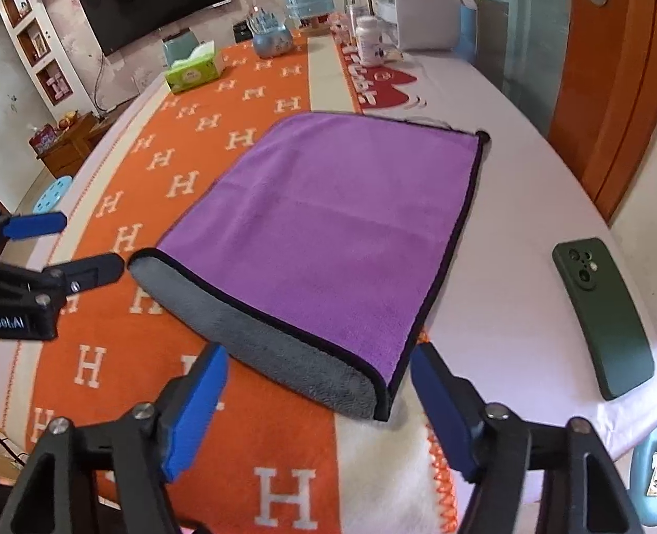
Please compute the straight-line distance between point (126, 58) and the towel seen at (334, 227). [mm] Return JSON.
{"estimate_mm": 2640}

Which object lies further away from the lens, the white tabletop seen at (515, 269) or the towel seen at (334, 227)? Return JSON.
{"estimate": "towel"}

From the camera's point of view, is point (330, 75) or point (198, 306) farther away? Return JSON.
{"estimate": "point (330, 75)"}

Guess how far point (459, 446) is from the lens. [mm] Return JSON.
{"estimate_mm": 70}

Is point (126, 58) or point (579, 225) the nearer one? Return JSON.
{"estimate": "point (579, 225)"}

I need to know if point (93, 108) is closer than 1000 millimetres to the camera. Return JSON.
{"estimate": false}

